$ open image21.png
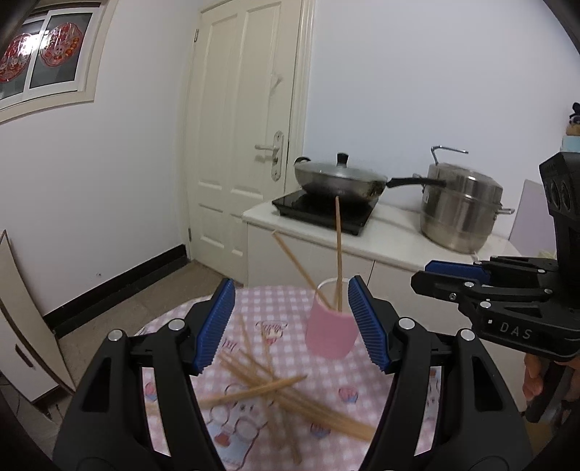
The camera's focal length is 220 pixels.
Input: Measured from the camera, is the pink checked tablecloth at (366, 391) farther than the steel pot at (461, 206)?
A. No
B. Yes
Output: A
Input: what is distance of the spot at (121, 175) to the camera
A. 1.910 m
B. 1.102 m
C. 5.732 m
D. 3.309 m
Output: B
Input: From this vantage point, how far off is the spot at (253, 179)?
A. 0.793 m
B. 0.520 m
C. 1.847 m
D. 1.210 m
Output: D
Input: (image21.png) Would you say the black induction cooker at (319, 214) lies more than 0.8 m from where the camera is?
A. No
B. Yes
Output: A
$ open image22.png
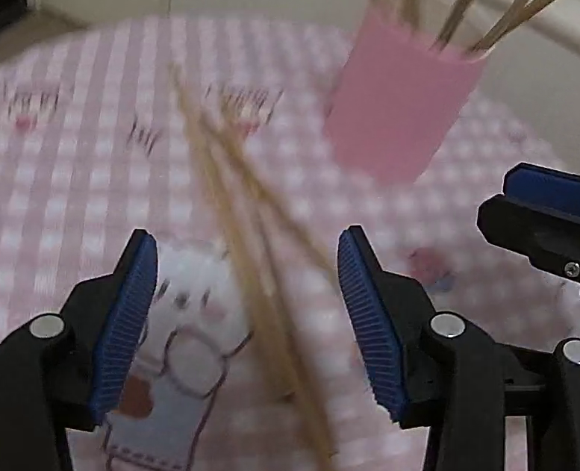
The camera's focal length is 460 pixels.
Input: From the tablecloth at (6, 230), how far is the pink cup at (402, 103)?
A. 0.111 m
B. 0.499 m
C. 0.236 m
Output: C
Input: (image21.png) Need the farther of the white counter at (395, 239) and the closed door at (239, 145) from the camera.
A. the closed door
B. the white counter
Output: A
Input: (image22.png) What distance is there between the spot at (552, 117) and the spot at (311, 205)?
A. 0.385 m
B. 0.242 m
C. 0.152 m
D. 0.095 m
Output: A
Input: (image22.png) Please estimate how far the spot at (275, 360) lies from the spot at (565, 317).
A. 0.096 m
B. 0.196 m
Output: B
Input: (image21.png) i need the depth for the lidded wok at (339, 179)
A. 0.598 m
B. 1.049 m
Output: A
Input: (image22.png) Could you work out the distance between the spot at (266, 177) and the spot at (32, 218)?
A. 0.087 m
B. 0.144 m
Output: B
